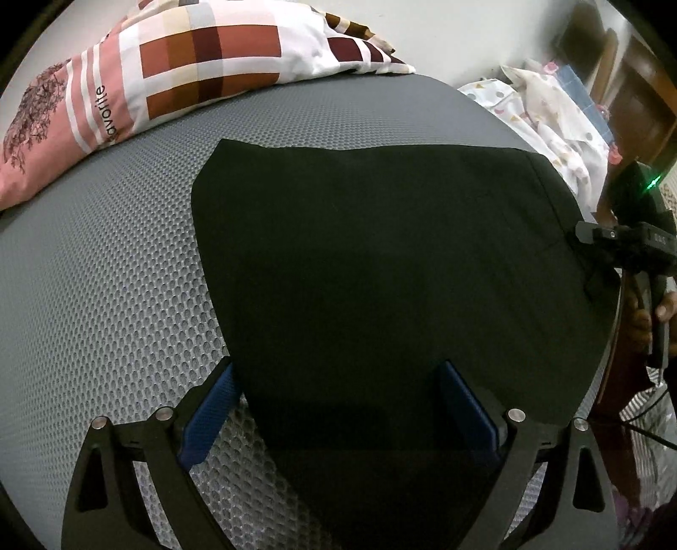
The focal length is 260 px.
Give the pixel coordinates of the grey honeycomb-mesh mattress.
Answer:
(105, 305)

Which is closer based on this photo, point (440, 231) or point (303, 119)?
point (440, 231)

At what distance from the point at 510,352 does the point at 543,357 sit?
0.03m

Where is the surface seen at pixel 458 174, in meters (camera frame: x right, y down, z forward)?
(0.101, -0.095, 0.190)

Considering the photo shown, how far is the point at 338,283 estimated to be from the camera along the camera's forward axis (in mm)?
136

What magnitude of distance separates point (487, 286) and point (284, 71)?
333mm

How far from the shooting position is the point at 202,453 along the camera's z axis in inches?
2.61

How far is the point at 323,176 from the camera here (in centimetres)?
17.3

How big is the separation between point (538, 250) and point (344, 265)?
0.523ft

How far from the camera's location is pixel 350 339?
0.12 m

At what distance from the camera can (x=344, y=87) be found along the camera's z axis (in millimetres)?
292

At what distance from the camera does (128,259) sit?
0.13 m

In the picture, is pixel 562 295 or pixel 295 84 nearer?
pixel 562 295

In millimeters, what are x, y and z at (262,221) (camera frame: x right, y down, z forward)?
(-46, -38, 149)

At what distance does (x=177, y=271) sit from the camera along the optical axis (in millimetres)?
132

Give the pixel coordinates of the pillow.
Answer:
[97, 114]

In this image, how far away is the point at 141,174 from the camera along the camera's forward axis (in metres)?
0.16

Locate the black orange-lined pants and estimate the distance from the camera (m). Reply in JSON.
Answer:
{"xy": [380, 254], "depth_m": 0.146}

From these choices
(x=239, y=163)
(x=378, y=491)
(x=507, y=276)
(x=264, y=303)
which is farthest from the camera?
(x=239, y=163)

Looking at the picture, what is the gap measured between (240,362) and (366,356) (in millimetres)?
60
